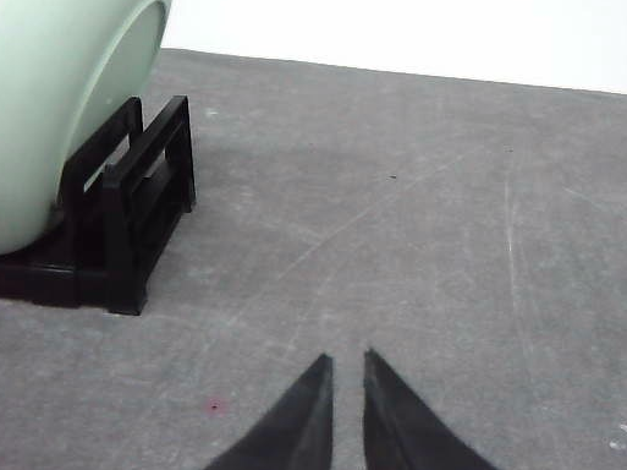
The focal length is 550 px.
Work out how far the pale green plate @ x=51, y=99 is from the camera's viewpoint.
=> That's 0.220 m.
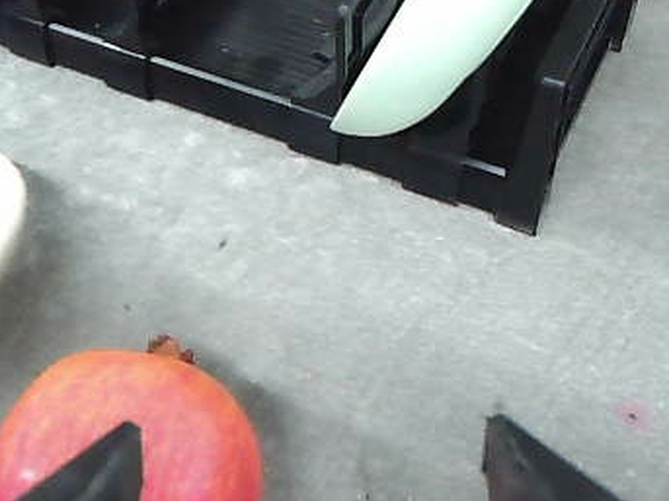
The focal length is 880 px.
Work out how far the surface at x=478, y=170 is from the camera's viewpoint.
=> That's 0.323 m.
